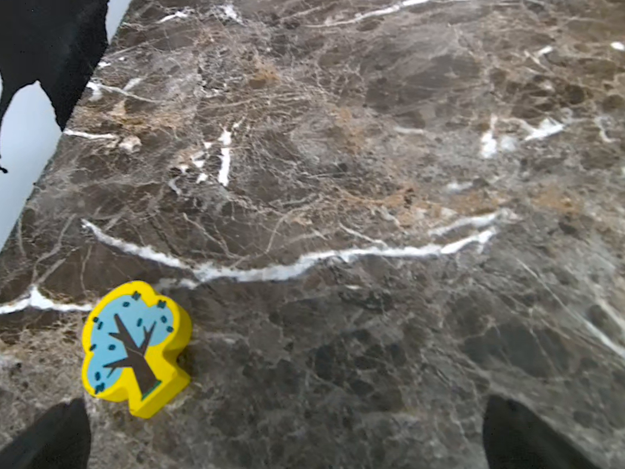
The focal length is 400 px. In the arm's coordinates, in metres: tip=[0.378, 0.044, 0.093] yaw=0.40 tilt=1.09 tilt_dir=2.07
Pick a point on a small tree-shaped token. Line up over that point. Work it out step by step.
Small tree-shaped token: at (138, 327)
Going straight down, the gripper lands at: (326, 447)
Offset right in the picture ≈ -0.081 m
Offset up in the picture ≈ 0.044 m
Picture right, in the arm's axes = (cos(yaw), sin(yaw)) = (cos(0.40), sin(0.40)) = (0.921, 0.389)
Picture up, in the arm's axes = (-sin(yaw), cos(yaw)) = (-0.389, 0.921)
Move = offset right × picture right + offset up × picture up = -0.081 × (0.921, 0.389) + 0.044 × (-0.389, 0.921) = (-0.092, 0.009) m
New position = tip + move = (0.378, 0.044) + (-0.092, 0.009) = (0.286, 0.053) m
Length of the move = √((-0.092)² + 0.009²) = 0.092 m
Lined up before moving (within 0.02 m)? 0.092 ≥ 0.02, so no
